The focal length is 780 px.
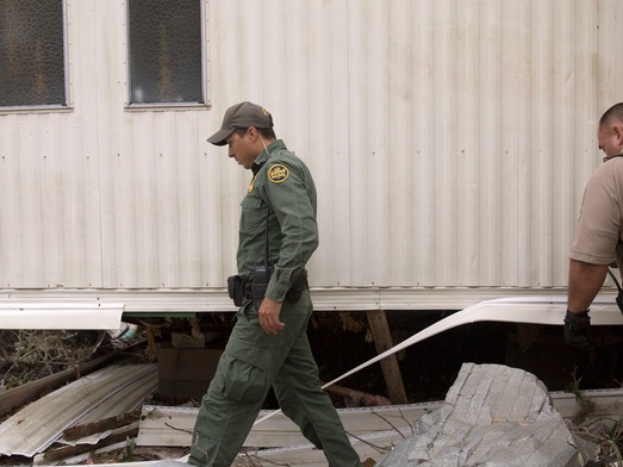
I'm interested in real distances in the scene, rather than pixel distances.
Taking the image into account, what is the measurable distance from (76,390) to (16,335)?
1.44 metres

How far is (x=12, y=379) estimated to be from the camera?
20.3 feet

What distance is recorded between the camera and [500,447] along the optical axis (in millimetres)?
2765

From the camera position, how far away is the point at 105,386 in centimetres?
556

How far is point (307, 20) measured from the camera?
4.13 m

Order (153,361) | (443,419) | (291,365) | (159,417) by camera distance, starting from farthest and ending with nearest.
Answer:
(153,361) → (159,417) → (291,365) → (443,419)

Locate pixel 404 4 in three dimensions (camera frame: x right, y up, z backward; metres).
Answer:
(0.48, 1.17, -4.09)

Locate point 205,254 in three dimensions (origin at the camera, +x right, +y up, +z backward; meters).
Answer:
(-0.56, -0.11, -4.19)

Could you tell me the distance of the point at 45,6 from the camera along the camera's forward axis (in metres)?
4.20

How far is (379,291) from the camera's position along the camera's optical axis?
4144mm

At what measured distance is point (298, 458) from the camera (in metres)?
4.38

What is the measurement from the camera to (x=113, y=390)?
5.48 metres

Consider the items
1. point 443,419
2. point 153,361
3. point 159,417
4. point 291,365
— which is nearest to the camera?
point 443,419

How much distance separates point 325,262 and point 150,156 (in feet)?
3.54

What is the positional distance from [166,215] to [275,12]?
120 cm

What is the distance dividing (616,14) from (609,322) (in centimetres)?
158

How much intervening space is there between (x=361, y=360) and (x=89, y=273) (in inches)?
88.1

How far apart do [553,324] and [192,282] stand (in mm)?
2023

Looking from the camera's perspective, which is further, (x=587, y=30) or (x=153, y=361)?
(x=153, y=361)

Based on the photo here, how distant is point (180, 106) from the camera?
4.17 metres

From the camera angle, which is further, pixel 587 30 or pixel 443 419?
pixel 587 30

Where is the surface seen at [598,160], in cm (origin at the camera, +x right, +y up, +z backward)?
(149, 38, -406)
